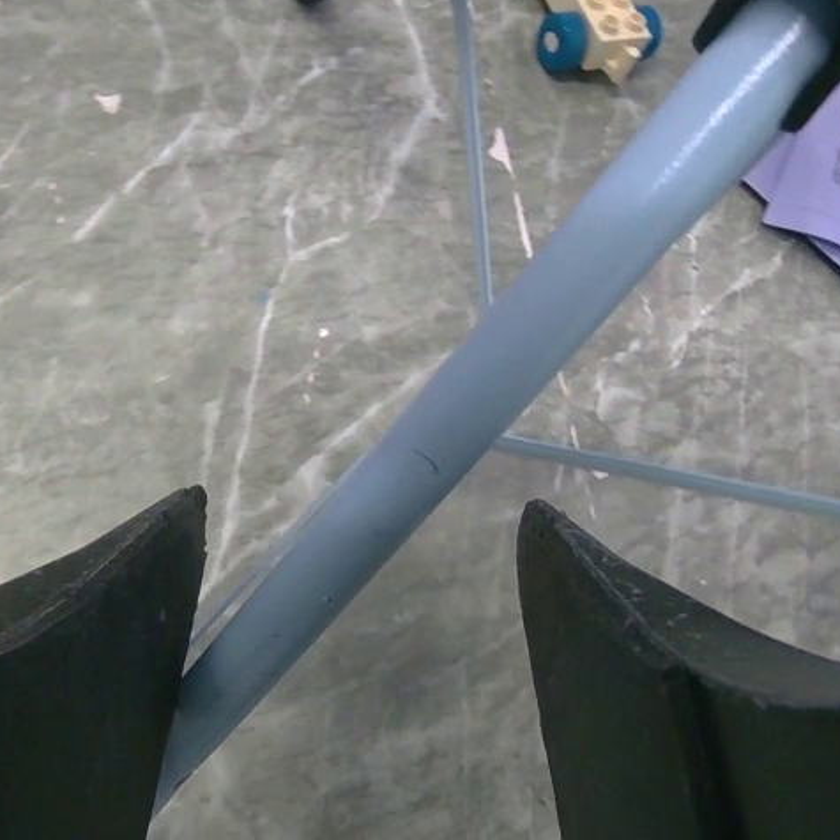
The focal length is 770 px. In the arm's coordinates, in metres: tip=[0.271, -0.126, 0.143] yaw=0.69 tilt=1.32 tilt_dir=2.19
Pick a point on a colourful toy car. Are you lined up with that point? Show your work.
Colourful toy car: pixel (602, 30)
Where the gripper would land, going straight down: (362, 510)
Offset right in the image ≈ 0.134 m
Offset up in the image ≈ 0.285 m
Image right, in the arm's axes = (cos(yaw), sin(yaw)) = (cos(0.69), sin(0.69)) = (0.771, 0.637)
Image up, in the arm's axes = (-sin(yaw), cos(yaw)) = (-0.637, 0.771)
Move = offset right * image right + offset up * image up = 0.134 * (0.771, 0.637) + 0.285 * (-0.637, 0.771) = (-0.078, 0.305) m
New position = tip + move = (0.271, -0.126) + (-0.078, 0.305) = (0.193, 0.179) m
Distance to move = sqrt((-0.078)^2 + 0.305^2) = 0.315 m
Lined up (within 0.02 m)? 0.315 >= 0.02, so no
